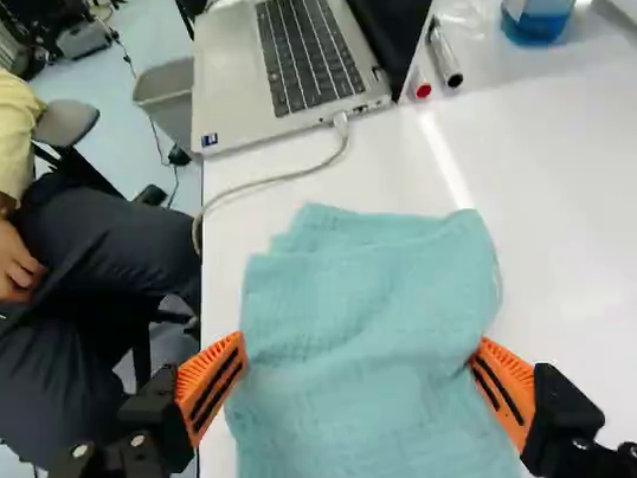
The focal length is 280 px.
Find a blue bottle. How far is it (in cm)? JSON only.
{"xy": [538, 7], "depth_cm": 28.9}
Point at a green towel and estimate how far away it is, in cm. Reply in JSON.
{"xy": [372, 447], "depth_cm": 15.6}
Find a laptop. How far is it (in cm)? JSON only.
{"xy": [290, 58], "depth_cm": 35.5}
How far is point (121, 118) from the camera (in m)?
1.680
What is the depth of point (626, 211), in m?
0.223
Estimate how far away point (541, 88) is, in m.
0.292
